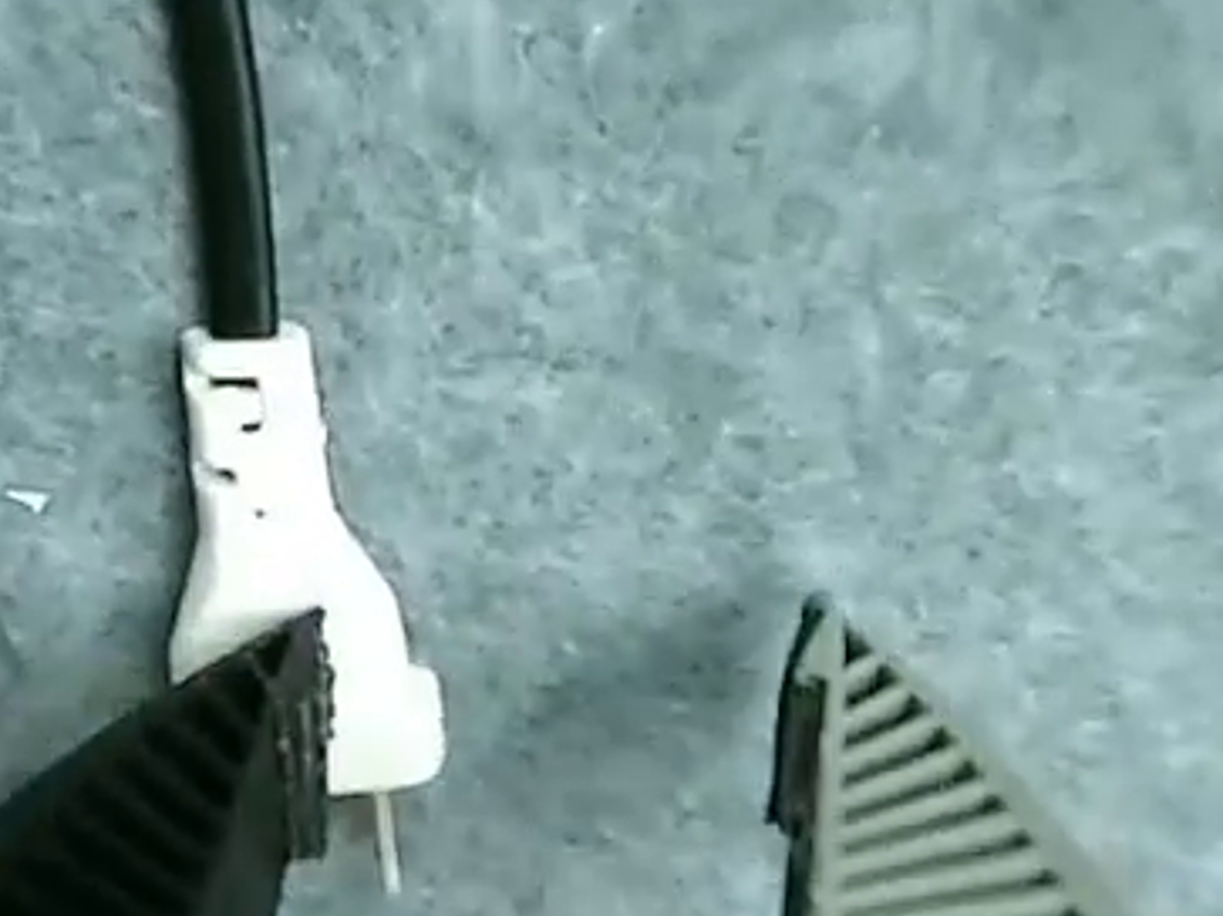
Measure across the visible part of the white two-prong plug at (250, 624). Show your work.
True size ≈ 2.0 cm
Edges: (168, 655), (383, 575)
Apparent size = √((383 - 168)² + (655 - 575)²) = 229 px
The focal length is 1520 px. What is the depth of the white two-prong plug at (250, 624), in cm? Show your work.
Distance from the camera = focal length × true size / apparent size = 1520 × 2.0 / 229 = 13.3 cm
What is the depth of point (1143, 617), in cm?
12.7
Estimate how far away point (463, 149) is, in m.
0.108
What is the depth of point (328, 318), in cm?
11.6
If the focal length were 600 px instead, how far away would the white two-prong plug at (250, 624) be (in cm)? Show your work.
Distance from the camera = focal length × true size / apparent size = 600 × 2.0 / 229 = 5.2 cm
